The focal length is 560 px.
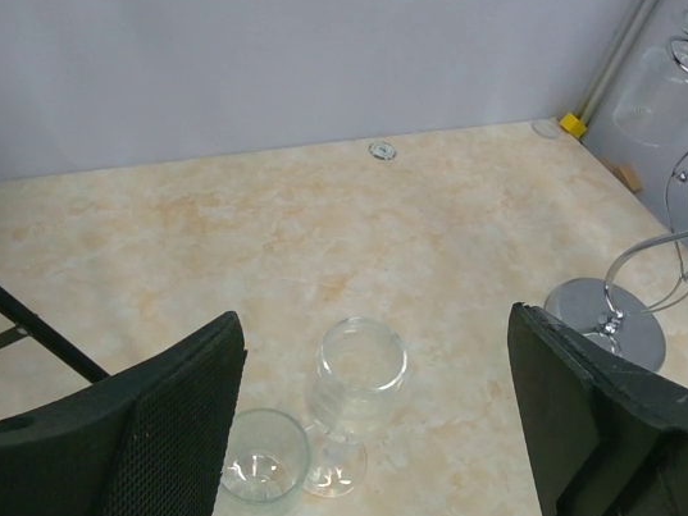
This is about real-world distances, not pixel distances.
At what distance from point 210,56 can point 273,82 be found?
8.6 cm

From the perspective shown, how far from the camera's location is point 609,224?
79.4 centimetres

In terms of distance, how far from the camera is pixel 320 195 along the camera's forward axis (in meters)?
0.73

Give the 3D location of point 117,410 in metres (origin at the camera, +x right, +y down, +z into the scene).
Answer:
(-0.033, 0.022, 0.083)

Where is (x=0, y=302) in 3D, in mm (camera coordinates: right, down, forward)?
(-225, 29, 378)

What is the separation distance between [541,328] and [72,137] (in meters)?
0.66

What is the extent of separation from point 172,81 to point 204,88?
0.04 metres

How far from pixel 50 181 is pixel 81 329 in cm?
22.1

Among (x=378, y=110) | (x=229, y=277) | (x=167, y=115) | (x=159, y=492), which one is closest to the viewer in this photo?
(x=159, y=492)

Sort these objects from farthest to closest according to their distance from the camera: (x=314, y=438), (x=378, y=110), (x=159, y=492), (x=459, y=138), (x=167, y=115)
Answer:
(x=459, y=138)
(x=378, y=110)
(x=167, y=115)
(x=314, y=438)
(x=159, y=492)

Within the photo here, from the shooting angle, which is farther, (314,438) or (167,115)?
(167,115)

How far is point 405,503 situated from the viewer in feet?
1.59

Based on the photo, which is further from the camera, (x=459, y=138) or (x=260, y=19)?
(x=459, y=138)

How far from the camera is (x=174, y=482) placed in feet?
0.32

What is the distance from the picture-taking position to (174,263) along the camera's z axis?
61.9 centimetres

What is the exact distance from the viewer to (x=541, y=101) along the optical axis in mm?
932

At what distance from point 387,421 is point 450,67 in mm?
521

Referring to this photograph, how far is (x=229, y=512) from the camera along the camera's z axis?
38.9 cm

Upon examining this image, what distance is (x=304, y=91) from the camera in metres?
0.73

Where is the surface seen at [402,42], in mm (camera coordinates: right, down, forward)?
(79, -288, 732)

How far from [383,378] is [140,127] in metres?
0.47

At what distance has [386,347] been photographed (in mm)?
377
